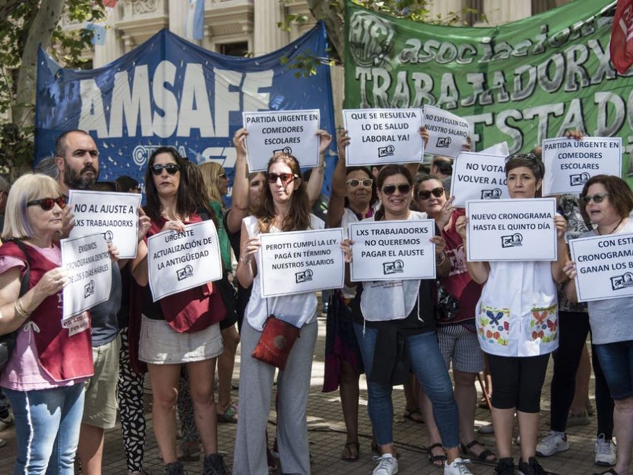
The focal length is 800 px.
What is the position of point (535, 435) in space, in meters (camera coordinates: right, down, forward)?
(1.25, 1.13, 4.55)

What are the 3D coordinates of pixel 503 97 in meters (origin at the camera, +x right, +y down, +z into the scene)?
(1.48, -1.10, 6.27)

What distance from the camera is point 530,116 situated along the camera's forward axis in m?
6.13

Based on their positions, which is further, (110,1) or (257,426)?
(110,1)

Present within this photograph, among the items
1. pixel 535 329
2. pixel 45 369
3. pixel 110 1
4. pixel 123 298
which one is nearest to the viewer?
pixel 45 369

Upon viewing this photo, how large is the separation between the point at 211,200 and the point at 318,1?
2.42 metres

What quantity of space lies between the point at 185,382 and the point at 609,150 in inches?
125

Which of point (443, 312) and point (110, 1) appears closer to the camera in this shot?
point (443, 312)

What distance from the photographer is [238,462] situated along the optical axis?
453 centimetres

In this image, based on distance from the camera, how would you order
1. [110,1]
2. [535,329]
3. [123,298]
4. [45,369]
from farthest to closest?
[110,1] > [123,298] > [535,329] > [45,369]

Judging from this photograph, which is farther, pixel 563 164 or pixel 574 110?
pixel 574 110

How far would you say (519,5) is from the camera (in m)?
20.6

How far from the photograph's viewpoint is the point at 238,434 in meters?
4.55

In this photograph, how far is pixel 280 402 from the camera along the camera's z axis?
4.67 metres

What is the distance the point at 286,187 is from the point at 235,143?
2.00ft

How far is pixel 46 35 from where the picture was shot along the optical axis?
32.0 ft

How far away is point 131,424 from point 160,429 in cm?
30

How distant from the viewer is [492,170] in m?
5.01

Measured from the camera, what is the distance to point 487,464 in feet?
16.5

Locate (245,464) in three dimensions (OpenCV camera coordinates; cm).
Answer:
(-40, 128, 453)

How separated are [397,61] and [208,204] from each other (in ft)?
7.91

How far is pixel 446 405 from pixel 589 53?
294 centimetres

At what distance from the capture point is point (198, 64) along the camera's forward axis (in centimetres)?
778
